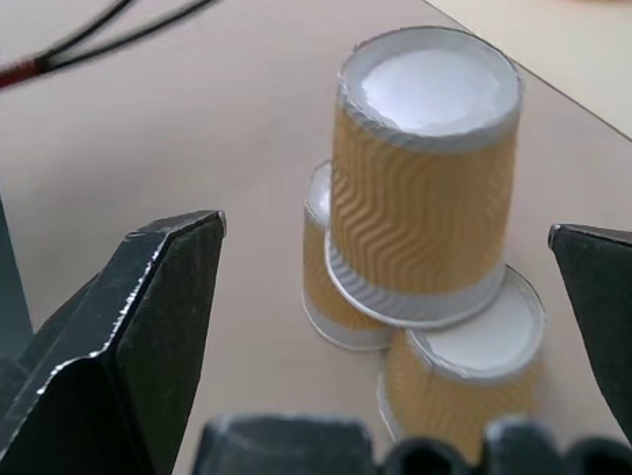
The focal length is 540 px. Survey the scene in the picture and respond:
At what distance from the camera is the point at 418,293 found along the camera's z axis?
0.609 ft

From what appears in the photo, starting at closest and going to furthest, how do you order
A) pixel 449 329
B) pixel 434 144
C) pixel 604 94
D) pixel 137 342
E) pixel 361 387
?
1. pixel 137 342
2. pixel 434 144
3. pixel 449 329
4. pixel 361 387
5. pixel 604 94

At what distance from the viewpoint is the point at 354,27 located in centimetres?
47.0

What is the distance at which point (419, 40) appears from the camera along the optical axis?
16.9 centimetres

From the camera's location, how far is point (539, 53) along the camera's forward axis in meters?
0.425

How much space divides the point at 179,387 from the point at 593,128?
0.372 metres

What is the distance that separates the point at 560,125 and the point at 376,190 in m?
0.265

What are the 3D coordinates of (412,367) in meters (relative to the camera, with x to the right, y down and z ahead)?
(0.037, 0.049, 0.204)

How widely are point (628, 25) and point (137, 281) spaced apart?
0.514 m

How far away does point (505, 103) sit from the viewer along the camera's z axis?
15.0 cm

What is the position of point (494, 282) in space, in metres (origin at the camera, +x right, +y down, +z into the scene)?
(0.065, 0.016, 0.194)

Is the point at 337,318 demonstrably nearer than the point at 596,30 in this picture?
Yes

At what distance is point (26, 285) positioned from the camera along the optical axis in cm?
31.7

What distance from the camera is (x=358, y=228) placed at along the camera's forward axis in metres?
0.181

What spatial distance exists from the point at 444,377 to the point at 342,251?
5.7cm

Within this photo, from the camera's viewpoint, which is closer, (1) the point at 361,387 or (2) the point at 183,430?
(2) the point at 183,430

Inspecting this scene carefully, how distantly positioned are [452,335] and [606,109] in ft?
0.914

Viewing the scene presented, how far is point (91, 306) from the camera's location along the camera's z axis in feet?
0.214

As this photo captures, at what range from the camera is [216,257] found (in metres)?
0.098

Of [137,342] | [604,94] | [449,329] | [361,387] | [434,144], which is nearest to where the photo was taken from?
[137,342]

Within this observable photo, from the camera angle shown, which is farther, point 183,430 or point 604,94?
point 604,94

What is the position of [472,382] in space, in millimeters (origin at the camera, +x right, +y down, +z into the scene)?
(54, 49, 184)

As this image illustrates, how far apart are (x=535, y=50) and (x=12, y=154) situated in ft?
1.352
